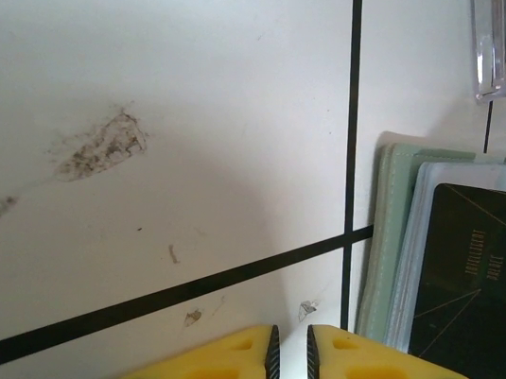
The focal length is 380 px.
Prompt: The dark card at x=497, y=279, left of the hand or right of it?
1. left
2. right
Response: 2

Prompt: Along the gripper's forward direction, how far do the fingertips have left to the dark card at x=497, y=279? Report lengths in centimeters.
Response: 2.4 centimeters

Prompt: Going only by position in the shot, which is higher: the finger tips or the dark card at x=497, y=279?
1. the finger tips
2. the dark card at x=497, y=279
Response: 2

